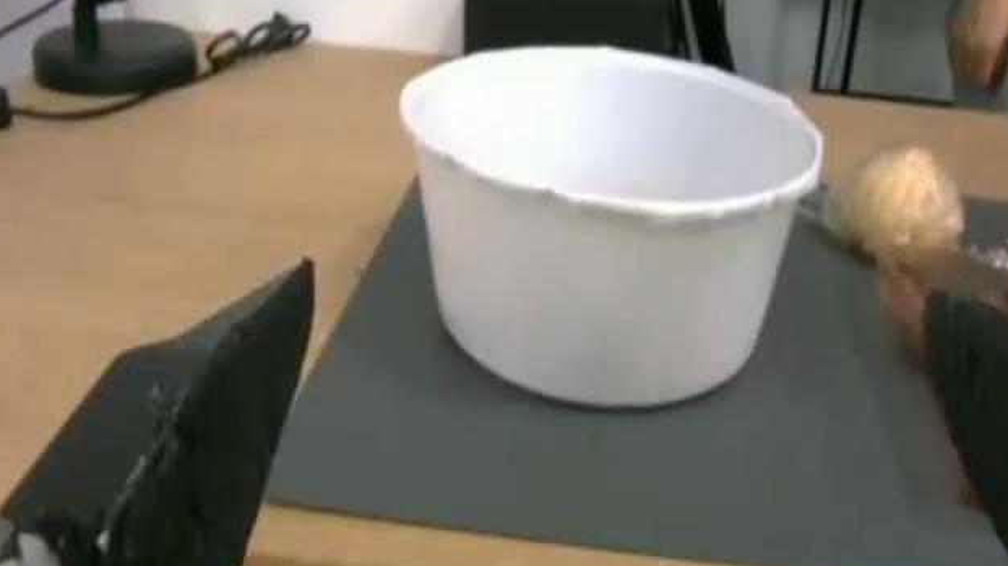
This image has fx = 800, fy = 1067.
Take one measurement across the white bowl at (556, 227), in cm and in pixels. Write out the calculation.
True span ≈ 17.9 cm
Edges: (427, 227), (789, 227)
Span in the image = 789 - 427 = 362 px
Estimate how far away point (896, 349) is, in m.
0.455
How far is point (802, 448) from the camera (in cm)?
38.3
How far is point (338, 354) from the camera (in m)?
0.425
